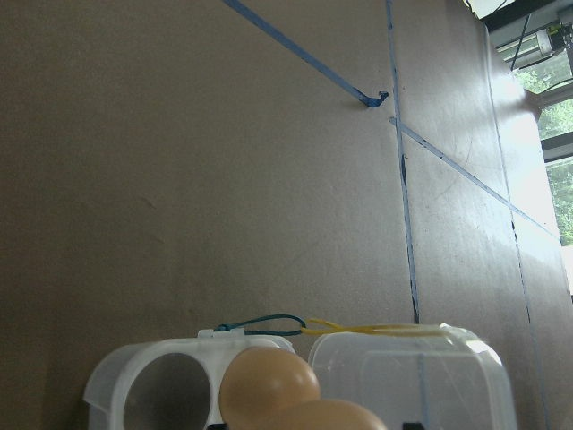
Input: Pixel (188,102) — depth?
Output: 25.8cm
Input: Compared with pixel (372,141), is pixel (73,70) farther from the camera?
Output: no
Input: Tell me the distance from the viewpoint to pixel (169,140).
Output: 24.1cm
Input: What's the distance from my viewpoint to pixel (52,122)?
Output: 19.4cm
